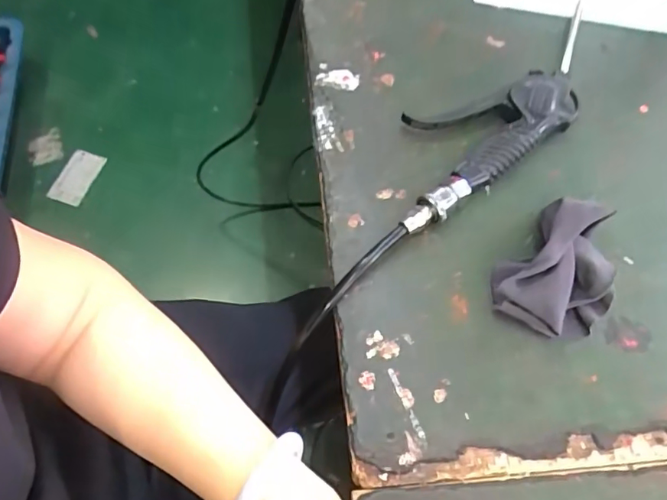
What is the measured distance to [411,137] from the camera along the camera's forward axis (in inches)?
15.44

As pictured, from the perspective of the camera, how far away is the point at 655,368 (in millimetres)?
333

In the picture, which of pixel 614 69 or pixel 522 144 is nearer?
pixel 522 144

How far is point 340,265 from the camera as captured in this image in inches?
14.02

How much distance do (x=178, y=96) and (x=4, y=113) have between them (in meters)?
0.368

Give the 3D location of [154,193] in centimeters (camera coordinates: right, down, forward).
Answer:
(-42.9, -13.4, 118.7)

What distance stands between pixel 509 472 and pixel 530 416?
3.7 cm

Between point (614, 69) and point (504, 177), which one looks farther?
point (614, 69)

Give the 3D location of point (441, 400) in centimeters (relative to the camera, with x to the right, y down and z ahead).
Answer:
(6.8, 9.5, 32.4)

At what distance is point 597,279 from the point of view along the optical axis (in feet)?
1.086

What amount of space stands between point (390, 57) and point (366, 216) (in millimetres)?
145

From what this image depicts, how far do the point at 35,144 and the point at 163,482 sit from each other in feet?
3.303

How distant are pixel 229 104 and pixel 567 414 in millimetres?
1070

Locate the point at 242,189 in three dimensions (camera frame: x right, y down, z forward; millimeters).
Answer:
(-212, -140, 1168)

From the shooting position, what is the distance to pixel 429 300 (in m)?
0.348

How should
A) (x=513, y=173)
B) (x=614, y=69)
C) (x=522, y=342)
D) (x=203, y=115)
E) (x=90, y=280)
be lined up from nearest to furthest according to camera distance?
(x=90, y=280) < (x=522, y=342) < (x=513, y=173) < (x=614, y=69) < (x=203, y=115)

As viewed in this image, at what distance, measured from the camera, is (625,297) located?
34.9 centimetres

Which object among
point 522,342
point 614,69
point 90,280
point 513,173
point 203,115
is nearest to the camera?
point 90,280

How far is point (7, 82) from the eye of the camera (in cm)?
105.8

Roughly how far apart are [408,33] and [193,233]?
2.850 ft

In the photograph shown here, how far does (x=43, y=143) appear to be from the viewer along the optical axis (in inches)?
44.71

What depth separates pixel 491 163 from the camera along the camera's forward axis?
36.8 centimetres

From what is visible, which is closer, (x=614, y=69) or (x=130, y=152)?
(x=614, y=69)
